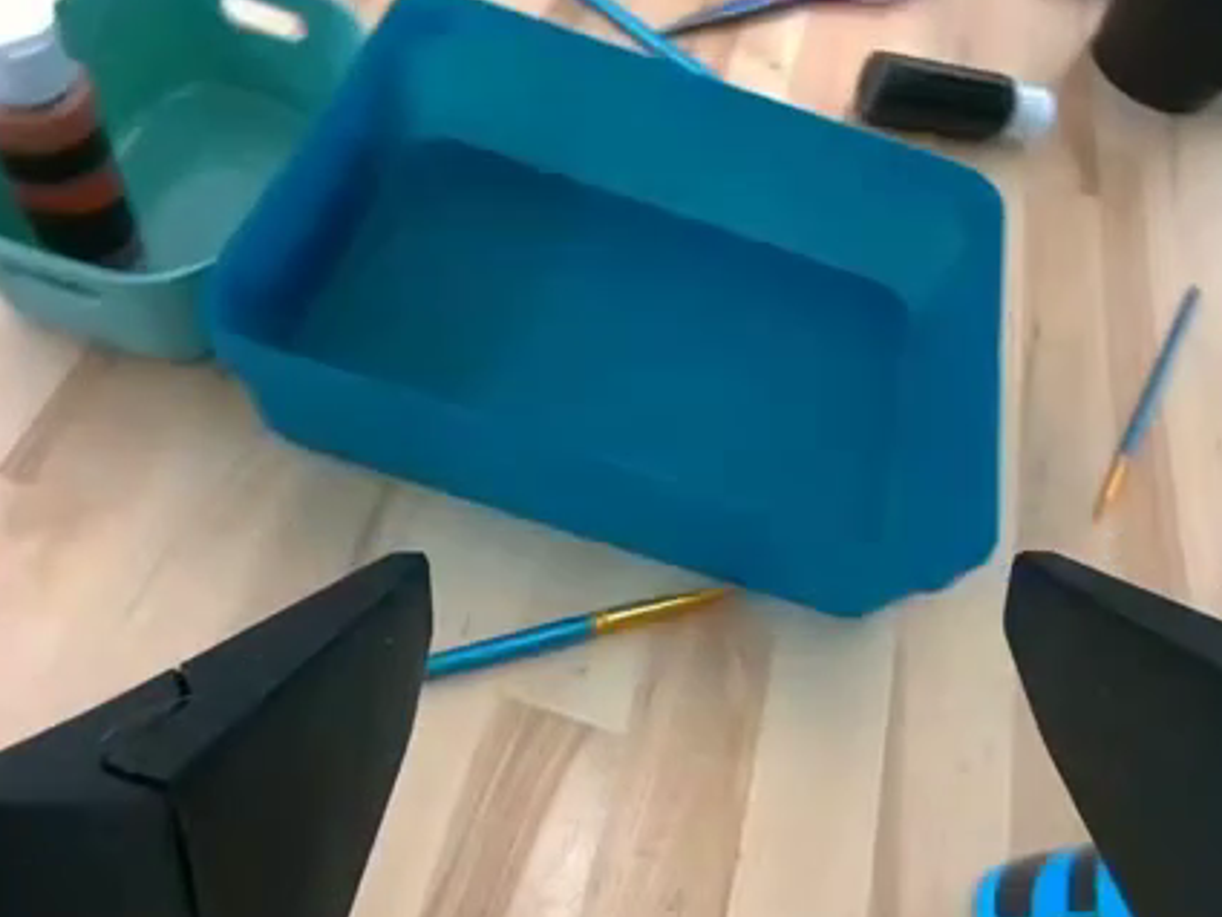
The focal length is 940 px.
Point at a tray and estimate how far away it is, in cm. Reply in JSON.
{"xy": [632, 330], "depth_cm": 38.4}
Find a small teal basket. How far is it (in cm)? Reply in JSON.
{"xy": [203, 185], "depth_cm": 37.1}
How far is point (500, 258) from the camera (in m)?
0.39
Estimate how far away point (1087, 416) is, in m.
0.41
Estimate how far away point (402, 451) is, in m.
0.30
